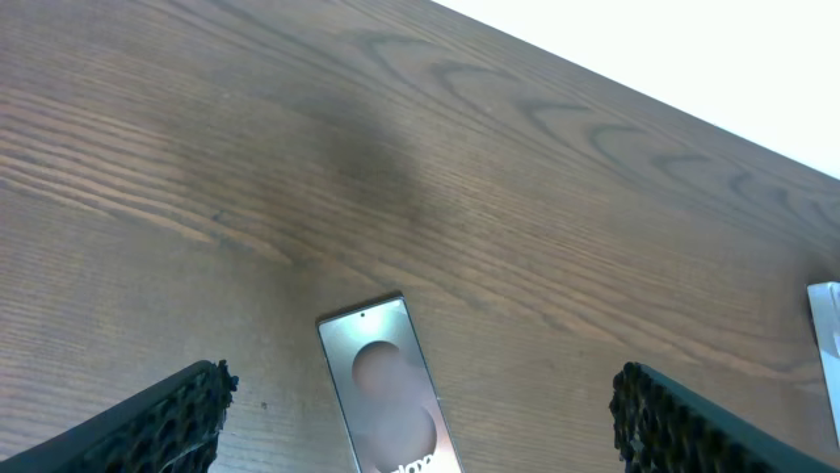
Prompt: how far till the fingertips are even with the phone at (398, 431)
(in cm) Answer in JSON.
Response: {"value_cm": 16.4}

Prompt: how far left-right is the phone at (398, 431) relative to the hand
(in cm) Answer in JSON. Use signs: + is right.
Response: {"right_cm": -1.9}

